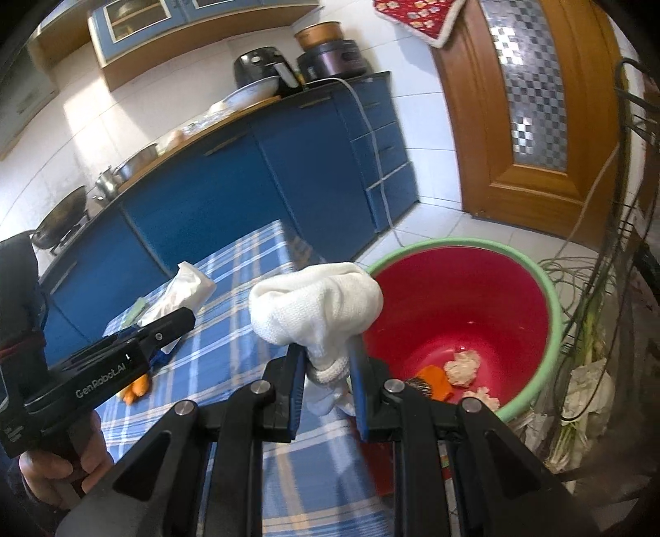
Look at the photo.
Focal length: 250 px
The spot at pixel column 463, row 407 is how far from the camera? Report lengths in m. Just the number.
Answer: 0.062
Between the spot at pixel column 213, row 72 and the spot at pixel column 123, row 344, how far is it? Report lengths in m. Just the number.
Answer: 1.396
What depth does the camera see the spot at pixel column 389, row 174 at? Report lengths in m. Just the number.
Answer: 1.167
